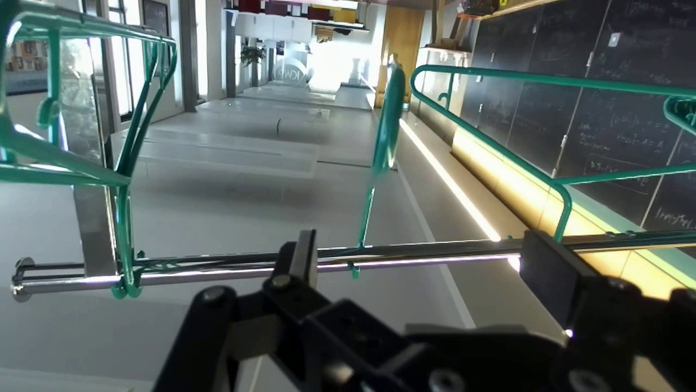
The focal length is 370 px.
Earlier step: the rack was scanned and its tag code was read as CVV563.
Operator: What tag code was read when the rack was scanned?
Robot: CVV563
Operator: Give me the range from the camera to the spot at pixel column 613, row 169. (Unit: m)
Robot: 2.62 metres.
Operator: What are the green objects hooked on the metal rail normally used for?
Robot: They are normally used for hanging up clothes.
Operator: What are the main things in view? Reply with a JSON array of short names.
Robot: ["green hangers", "metal rail", "black gripper", "dark wall panels with writing", "light strip", "plant"]
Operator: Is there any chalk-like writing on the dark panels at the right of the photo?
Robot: Yes, there is.
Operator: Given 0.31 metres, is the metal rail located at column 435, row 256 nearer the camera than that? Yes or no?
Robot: No.
